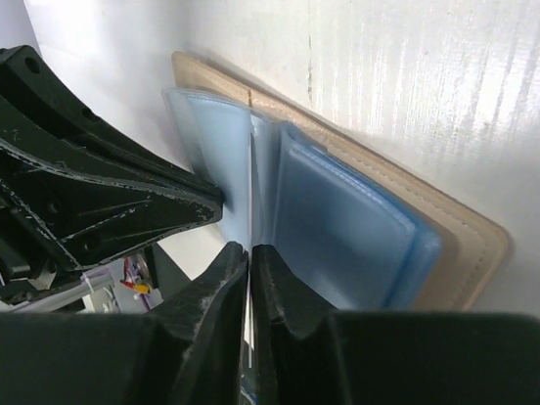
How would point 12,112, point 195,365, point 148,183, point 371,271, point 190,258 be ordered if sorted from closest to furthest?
point 195,365, point 371,271, point 12,112, point 148,183, point 190,258

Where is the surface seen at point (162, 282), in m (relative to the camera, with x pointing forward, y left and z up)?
(0.415, 0.117, -0.087)

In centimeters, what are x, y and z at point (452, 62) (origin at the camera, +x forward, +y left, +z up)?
(9.1, -4.3, 3.3)

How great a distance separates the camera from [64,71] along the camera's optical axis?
457 mm

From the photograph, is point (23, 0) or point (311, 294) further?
point (23, 0)

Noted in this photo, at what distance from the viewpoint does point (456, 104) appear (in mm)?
94

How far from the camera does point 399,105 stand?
10.6 cm

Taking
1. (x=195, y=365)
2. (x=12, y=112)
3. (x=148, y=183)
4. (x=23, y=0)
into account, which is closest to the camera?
(x=195, y=365)

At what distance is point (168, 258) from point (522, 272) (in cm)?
31.8

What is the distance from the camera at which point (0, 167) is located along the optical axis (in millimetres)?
158

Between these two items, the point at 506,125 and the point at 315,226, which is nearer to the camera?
the point at 506,125

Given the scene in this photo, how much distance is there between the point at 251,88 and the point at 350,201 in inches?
2.67

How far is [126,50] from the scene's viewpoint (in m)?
0.261

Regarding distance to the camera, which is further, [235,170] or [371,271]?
[235,170]

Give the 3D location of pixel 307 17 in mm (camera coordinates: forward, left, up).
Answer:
(121, -12, 59)

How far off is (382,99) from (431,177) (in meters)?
0.026

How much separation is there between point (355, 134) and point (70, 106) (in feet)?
0.459

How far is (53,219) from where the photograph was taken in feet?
0.593

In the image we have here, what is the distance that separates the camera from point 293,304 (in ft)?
0.269

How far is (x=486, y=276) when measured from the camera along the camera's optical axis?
4.03 inches

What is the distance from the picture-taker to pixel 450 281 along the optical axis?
0.111m

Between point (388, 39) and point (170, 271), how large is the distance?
12.69 inches

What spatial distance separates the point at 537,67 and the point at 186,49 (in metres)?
0.157
